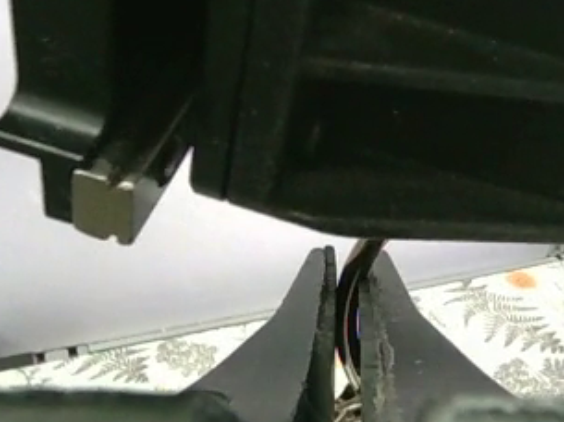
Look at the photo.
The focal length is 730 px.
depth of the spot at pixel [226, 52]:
7.6 cm
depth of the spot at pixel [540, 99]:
8.4 cm
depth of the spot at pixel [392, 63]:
8.0 cm
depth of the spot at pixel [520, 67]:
8.3 cm
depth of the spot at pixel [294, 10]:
7.1 cm
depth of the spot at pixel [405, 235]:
9.5 cm
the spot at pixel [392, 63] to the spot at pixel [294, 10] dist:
1.5 cm
